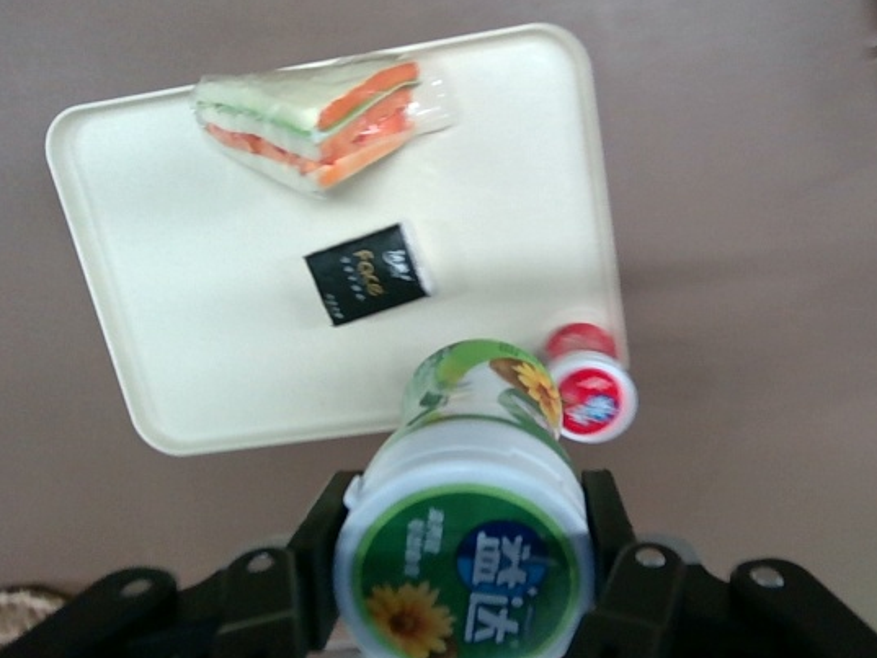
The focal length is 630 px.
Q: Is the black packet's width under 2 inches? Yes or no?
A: no
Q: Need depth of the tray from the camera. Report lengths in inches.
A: 18.8 inches
